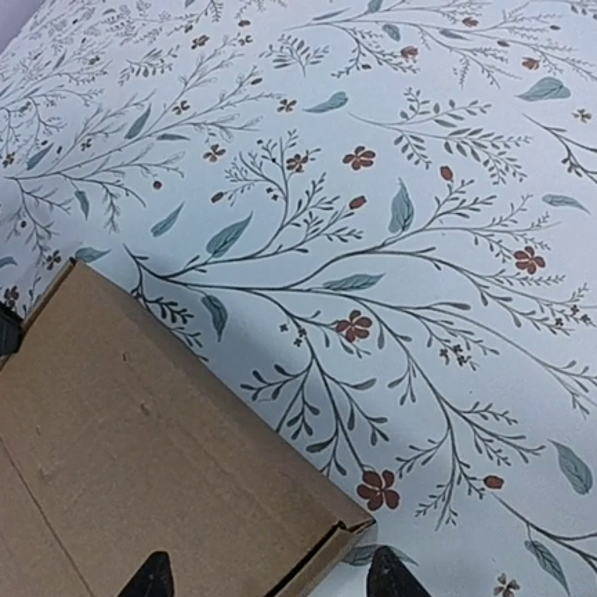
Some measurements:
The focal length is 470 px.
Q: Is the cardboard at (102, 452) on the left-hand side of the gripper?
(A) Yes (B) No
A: A
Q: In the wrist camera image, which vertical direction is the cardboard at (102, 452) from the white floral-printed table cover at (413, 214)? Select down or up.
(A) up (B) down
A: B
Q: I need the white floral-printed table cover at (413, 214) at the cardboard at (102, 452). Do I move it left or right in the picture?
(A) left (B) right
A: A
